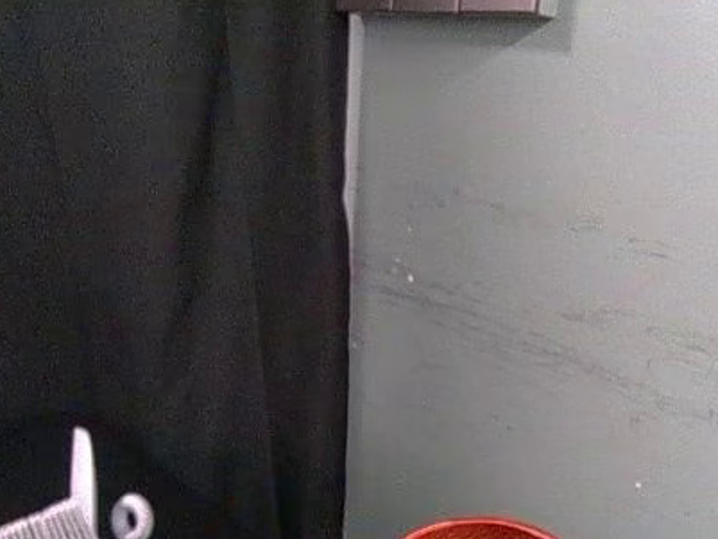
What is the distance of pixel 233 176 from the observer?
84.3 cm

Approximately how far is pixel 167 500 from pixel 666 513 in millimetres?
495

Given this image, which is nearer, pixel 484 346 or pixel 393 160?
pixel 484 346

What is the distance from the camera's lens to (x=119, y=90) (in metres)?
0.762

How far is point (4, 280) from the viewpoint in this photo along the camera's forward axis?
76.7cm

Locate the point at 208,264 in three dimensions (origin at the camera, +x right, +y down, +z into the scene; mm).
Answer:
(-176, -5, 864)

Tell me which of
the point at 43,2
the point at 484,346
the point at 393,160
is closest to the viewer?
the point at 43,2

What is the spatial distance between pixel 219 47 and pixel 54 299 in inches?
12.90

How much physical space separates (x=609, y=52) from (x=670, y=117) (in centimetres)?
8.5

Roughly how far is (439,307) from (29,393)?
1.549 ft

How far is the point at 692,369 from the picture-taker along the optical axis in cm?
62.3

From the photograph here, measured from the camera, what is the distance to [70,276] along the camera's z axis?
2.638 feet

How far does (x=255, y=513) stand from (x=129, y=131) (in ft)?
1.737

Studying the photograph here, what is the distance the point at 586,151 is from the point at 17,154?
1.823ft

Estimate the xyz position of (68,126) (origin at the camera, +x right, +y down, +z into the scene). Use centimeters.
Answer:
(-28.8, -14.2, 75.1)

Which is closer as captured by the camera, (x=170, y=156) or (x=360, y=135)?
(x=170, y=156)

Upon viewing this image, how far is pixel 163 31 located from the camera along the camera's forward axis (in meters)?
0.765

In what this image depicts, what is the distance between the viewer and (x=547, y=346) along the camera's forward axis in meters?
0.731

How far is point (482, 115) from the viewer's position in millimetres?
748

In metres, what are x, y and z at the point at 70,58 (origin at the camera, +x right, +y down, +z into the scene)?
(-0.277, -0.204, 0.732)

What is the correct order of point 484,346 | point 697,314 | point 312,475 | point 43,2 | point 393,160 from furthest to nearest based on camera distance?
point 312,475, point 393,160, point 484,346, point 43,2, point 697,314

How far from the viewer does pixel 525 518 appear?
783mm

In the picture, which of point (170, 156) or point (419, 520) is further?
point (419, 520)
